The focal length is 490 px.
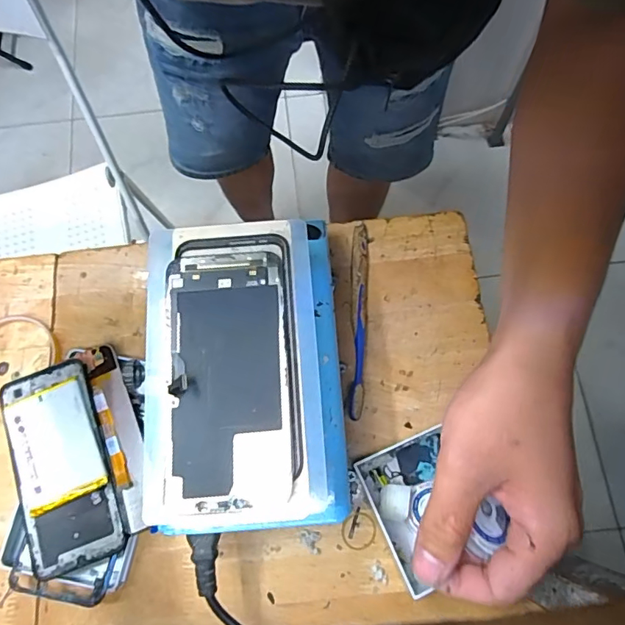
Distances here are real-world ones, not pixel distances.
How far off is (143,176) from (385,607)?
1.195 m

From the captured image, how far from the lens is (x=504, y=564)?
0.229 meters

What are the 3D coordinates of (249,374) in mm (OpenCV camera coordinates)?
(-38, 38, 299)

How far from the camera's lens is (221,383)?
0.981 feet

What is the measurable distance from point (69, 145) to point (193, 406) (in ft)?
4.231

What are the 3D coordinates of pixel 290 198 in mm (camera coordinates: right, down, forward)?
(-56, -284, 1242)

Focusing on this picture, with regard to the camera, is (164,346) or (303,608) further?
(303,608)

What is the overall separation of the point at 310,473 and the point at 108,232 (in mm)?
668

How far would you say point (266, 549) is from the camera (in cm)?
39.6

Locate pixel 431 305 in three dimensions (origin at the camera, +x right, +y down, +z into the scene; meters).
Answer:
(0.110, -0.006, 0.454)

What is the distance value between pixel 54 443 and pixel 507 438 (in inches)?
13.66

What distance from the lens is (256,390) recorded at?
29.6cm

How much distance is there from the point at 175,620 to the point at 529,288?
0.356 meters

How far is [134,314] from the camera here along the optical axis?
0.463m

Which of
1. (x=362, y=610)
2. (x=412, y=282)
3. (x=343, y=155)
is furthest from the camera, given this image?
(x=343, y=155)

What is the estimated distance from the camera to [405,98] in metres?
0.647

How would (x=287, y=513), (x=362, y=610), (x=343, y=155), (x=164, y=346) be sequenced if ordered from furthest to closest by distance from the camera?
(x=343, y=155)
(x=362, y=610)
(x=164, y=346)
(x=287, y=513)

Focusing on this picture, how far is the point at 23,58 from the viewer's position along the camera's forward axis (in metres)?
1.392

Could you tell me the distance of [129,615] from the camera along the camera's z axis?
0.382m

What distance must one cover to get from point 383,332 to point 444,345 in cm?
5.6

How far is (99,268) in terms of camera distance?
47.9cm

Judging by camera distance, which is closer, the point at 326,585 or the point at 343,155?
the point at 326,585

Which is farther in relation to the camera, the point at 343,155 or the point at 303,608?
the point at 343,155
